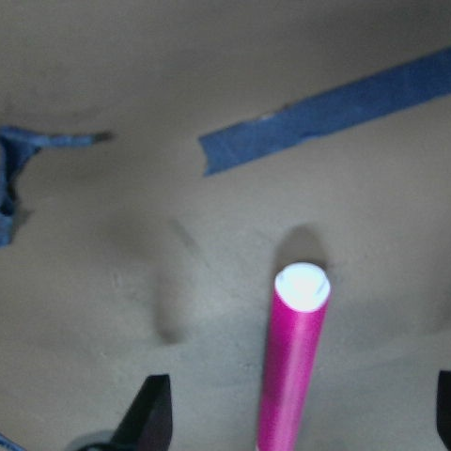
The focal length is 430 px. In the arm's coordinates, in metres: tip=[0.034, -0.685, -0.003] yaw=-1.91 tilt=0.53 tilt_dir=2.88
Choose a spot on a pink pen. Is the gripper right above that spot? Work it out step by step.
Pink pen: pixel (292, 377)
Where the gripper would land: (302, 386)
Error right in the image: about -0.005 m
Error up in the image: about 0.023 m
Image right, in the arm's axes = (cos(yaw), sin(yaw)) = (cos(-1.91), sin(-1.91)) = (-0.333, -0.943)
Image up, in the arm's axes = (-sin(yaw), cos(yaw)) = (0.943, -0.333)
Move = error right * image right + error up * image up = -0.005 * (-0.333, -0.943) + 0.023 * (0.943, -0.333) = (0.023, -0.003) m
Goal = tip + move = (0.034, -0.685) + (0.023, -0.003) = (0.057, -0.688) m
Distance to move = sqrt(0.023^2 + (-0.003)^2) = 0.023 m
Lined up (within 0.02 m)? 0.023 >= 0.02, so no
